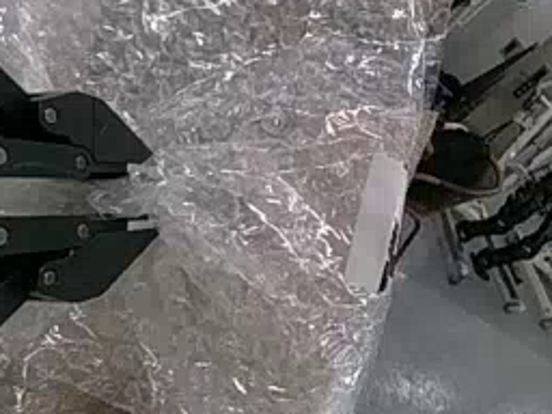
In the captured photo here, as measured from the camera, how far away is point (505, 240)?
3.259 meters

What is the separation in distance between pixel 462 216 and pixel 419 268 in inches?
32.82

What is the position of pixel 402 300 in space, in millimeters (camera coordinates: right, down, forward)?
(648, 481, 2341)

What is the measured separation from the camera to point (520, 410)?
241.8 centimetres

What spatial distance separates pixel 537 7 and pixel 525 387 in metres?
3.889

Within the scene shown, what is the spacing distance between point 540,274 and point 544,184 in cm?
155.4

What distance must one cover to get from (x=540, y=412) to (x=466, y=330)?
0.645 metres

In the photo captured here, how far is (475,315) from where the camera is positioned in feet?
9.010

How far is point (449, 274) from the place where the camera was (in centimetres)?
286.1

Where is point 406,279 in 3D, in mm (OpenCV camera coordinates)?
(713, 394, 2488)

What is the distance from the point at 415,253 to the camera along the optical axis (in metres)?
2.732

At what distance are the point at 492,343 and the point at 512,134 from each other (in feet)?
5.400

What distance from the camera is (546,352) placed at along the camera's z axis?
3083mm

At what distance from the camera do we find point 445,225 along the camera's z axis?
3.192 meters

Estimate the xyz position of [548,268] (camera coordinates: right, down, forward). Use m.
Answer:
(2.532, 0.578, 4.037)

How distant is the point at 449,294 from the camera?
2.699 meters

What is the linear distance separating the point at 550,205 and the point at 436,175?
1312 millimetres

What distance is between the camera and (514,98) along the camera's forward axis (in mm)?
4256
